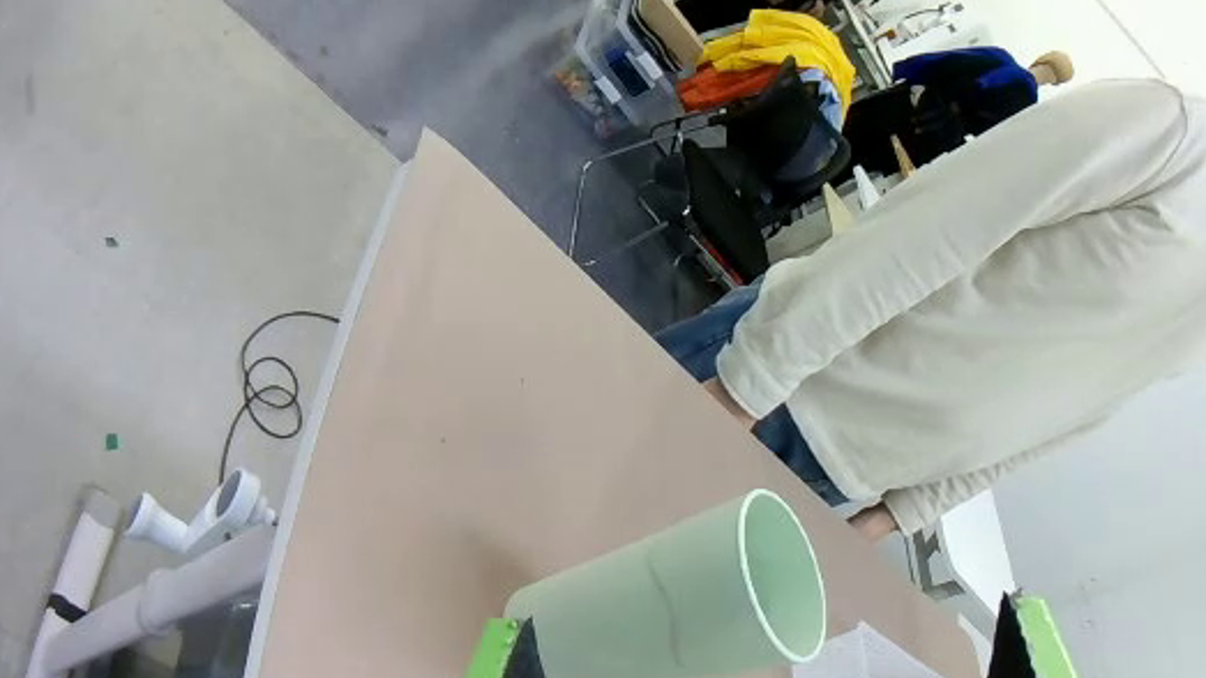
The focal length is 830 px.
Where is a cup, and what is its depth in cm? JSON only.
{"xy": [669, 603], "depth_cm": 38.3}
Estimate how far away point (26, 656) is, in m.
0.778
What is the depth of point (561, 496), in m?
0.532
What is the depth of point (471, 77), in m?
2.242
